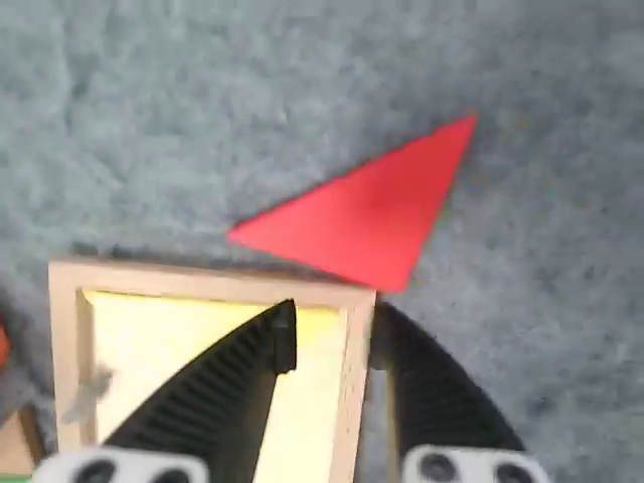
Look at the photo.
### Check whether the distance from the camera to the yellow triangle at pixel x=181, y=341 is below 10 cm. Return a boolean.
False

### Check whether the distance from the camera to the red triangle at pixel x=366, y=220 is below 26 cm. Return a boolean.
True

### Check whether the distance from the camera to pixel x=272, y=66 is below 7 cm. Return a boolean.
False

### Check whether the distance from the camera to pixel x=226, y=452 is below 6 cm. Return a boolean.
False

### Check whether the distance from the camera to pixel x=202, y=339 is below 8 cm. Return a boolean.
False

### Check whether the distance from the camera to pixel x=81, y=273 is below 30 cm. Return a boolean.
True

